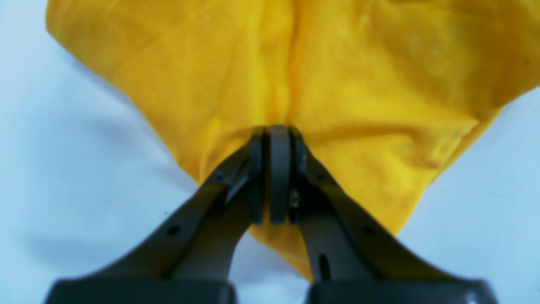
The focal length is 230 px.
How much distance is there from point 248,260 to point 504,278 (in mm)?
156

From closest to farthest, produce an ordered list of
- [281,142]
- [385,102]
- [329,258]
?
[329,258] → [281,142] → [385,102]

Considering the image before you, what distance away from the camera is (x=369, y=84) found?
4.73 inches

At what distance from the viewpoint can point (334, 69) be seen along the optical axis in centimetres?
11.9

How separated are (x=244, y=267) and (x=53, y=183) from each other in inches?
4.80

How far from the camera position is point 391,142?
12.0cm

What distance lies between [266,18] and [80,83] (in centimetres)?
10.9

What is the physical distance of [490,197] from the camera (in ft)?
0.426

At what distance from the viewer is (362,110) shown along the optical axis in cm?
11.8

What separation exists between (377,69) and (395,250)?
0.097m

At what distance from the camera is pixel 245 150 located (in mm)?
98

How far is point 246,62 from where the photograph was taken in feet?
0.386

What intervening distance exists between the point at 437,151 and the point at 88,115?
0.191 meters

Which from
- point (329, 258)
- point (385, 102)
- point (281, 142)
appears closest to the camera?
point (329, 258)

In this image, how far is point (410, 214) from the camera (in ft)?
0.406

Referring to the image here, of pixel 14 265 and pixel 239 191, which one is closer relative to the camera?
pixel 239 191

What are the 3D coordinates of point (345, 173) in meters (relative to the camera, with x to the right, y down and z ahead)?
(0.038, 0.010, 0.121)

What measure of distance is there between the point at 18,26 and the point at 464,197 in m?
0.268

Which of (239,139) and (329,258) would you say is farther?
(239,139)

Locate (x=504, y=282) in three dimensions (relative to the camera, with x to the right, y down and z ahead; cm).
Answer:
(14.0, 7.8, 13.6)

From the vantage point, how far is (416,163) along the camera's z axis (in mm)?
120

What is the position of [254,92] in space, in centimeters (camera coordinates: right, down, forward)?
(-1.0, -3.2, 11.9)

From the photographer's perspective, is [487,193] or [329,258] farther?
[487,193]
